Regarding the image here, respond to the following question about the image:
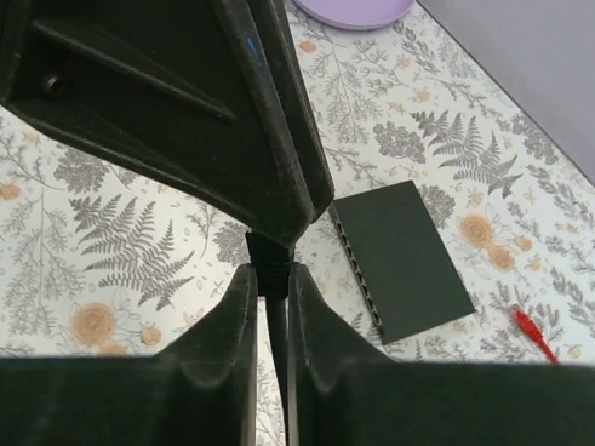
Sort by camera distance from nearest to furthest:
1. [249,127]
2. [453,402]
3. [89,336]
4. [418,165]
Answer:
[453,402], [249,127], [89,336], [418,165]

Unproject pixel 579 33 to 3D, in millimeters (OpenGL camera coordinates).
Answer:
(328, 221, -556)

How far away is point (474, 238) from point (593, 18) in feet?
0.92

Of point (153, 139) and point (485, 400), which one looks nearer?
point (485, 400)

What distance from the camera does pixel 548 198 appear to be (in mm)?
593

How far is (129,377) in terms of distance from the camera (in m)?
0.03

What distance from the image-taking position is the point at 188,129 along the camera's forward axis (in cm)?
11.7

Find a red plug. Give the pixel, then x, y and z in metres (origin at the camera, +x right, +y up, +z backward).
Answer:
[535,336], at (0.249, -0.119, -0.507)

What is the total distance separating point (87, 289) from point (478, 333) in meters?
0.40

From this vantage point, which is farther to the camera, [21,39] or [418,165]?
[418,165]

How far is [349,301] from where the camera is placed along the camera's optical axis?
501 millimetres

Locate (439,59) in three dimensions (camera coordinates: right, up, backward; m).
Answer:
(0.196, 0.226, -0.659)

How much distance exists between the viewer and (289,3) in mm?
659

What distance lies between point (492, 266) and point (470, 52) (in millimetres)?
330

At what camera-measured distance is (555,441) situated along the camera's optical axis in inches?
1.27

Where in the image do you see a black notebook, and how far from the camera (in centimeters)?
(407, 257), 50.4 centimeters

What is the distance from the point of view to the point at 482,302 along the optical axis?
524 mm

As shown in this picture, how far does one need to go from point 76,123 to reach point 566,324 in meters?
0.56

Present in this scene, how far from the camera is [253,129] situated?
11.5cm
